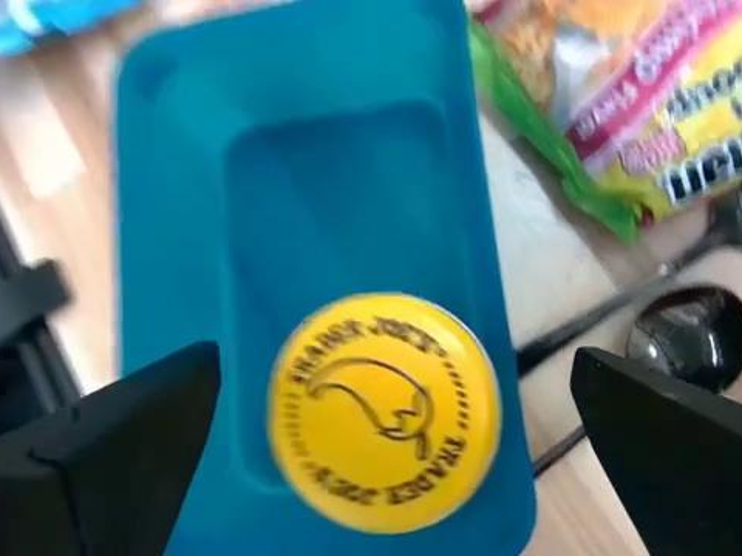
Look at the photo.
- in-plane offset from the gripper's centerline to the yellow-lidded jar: 0.4 cm left, then 0.5 cm down
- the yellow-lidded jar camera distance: 9.9 cm
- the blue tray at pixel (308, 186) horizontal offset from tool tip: 3.1 cm left
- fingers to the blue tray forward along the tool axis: 13.8 cm
